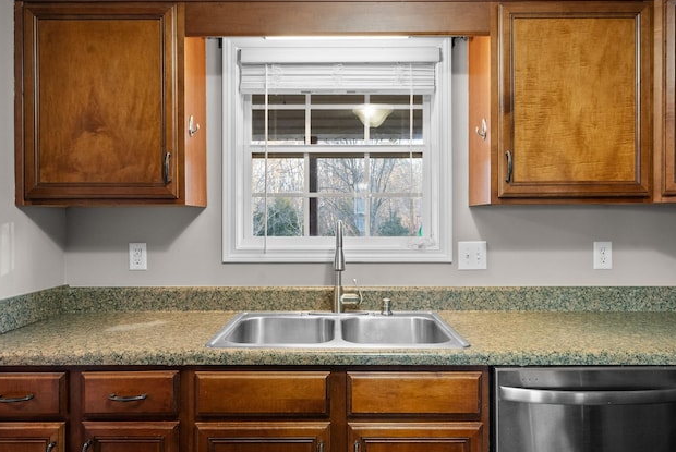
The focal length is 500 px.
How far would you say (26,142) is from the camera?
5.80 feet

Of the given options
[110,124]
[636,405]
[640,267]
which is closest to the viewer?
[636,405]

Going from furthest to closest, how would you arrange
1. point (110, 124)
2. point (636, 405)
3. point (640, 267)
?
point (640, 267), point (110, 124), point (636, 405)

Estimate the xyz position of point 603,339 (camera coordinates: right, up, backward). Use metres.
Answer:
(0.85, -0.36, -1.60)

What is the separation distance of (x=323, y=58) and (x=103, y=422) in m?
1.58

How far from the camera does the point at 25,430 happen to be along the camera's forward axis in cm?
146

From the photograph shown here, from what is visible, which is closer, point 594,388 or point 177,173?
point 594,388

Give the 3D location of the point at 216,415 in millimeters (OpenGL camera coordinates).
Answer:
(-360, -561, -1478)

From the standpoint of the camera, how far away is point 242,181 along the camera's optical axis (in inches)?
85.8

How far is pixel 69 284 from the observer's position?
2.12 metres

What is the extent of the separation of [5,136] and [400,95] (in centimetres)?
154

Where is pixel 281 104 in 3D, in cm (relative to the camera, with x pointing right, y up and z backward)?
(-25, 55, -222)

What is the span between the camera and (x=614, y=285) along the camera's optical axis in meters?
2.10

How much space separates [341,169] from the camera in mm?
2245

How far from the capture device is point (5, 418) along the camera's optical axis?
1.47 m

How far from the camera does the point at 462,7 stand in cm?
181

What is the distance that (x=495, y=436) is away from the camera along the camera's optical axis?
146cm

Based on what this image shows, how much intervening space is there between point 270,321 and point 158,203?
0.64m

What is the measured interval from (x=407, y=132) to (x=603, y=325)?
110 cm

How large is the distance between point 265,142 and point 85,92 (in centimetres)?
73

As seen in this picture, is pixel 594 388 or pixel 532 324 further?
pixel 532 324

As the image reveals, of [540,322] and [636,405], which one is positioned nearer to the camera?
[636,405]

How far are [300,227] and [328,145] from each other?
0.39 meters
